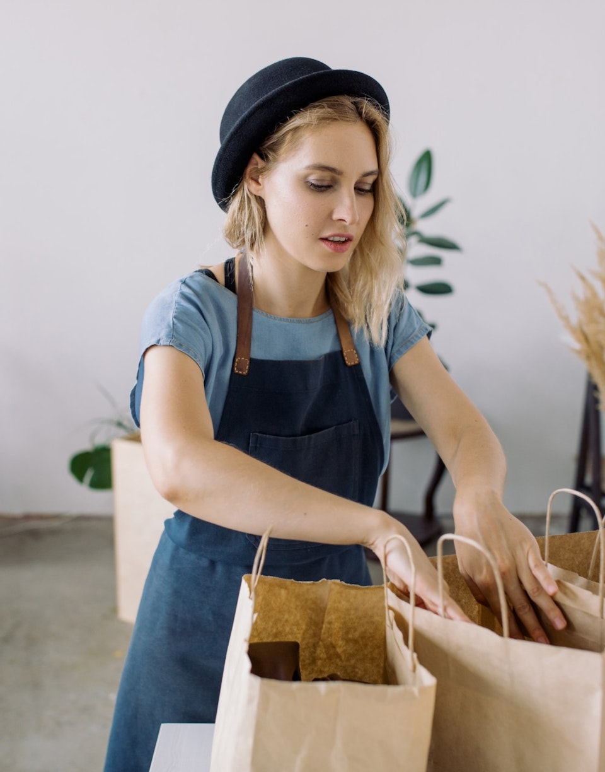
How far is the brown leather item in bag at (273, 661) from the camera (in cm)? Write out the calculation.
Edge pixels: (248, 656), (299, 656)
True size ≈ 5.4 cm
Size in pixels = 299 - 248 = 51 px
Focal length ≈ 780 px
Depth = focal length * true size / size in pixels = 780 * 5.4 / 51 = 82.6 cm
